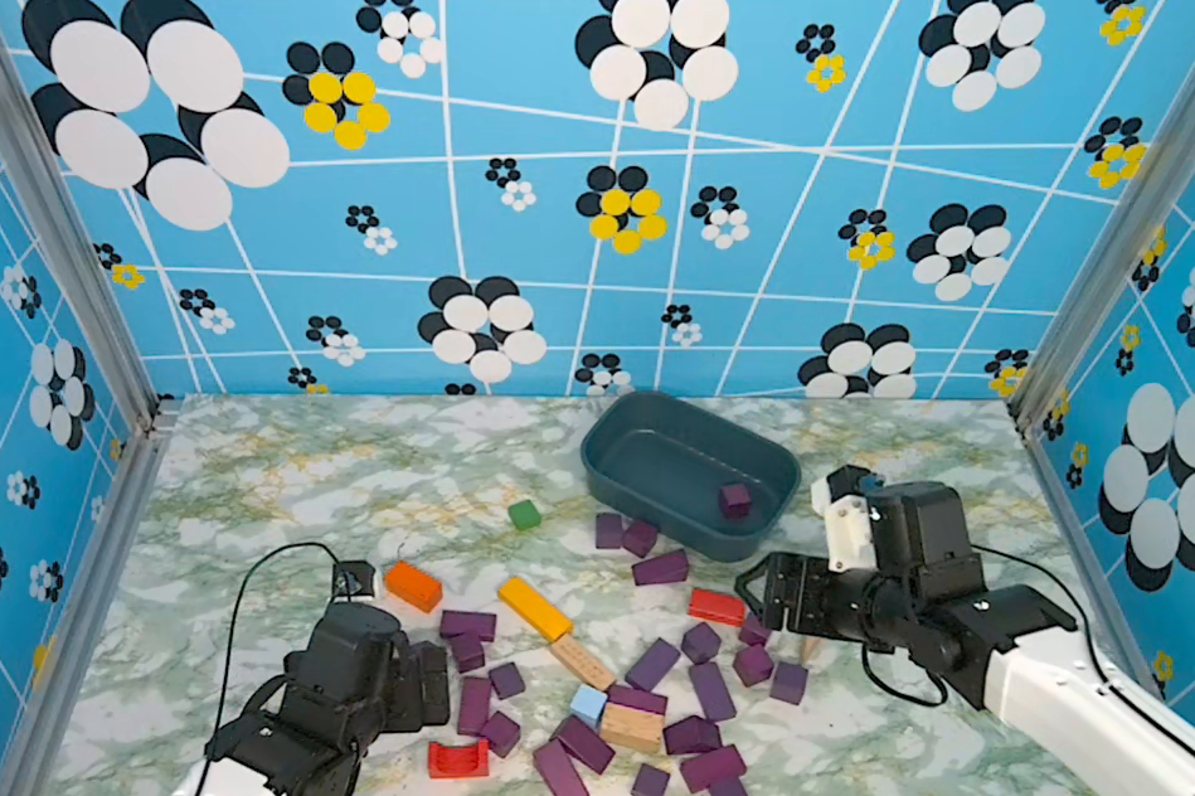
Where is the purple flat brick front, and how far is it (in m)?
(699, 770), 0.917 m
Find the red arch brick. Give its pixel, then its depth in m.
(443, 762), 0.898 m
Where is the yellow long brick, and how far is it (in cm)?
(534, 608), 103.0 cm
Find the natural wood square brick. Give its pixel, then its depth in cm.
(622, 727), 91.8 cm
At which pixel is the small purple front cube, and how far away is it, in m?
(649, 786), 0.899 m
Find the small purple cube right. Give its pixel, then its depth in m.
(728, 795), 0.894 m
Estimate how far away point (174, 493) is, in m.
1.145
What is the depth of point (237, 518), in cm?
112.1
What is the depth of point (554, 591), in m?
1.051
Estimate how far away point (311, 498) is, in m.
1.136
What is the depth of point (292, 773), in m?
0.592
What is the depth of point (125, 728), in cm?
94.6
